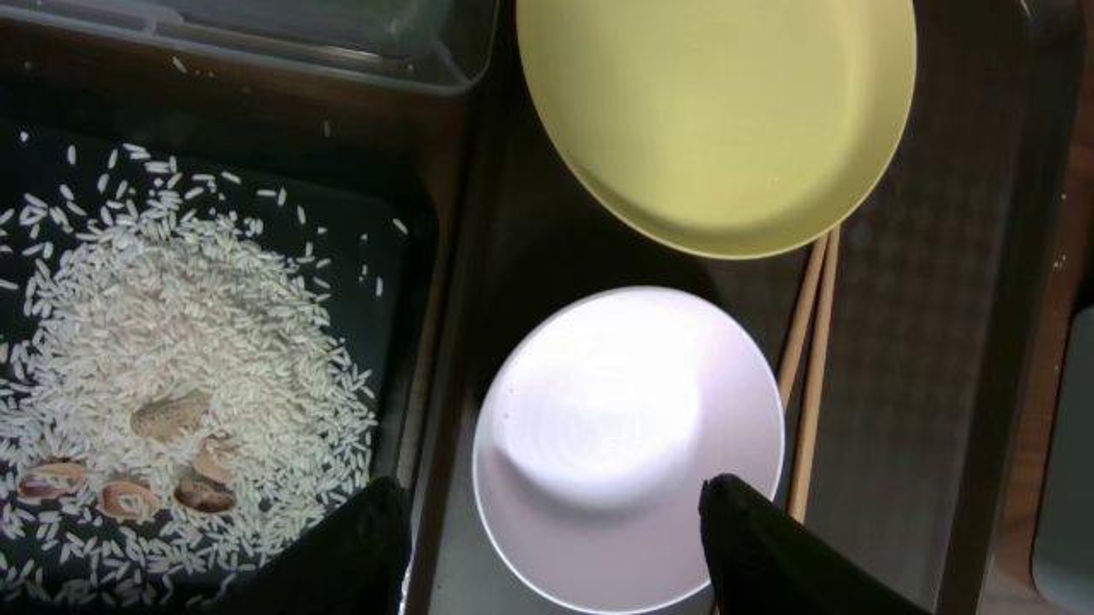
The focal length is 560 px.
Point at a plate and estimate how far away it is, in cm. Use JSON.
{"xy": [633, 409], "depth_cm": 24.5}
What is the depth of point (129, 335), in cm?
19.0
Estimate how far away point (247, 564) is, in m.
0.211
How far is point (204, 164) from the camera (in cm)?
20.0
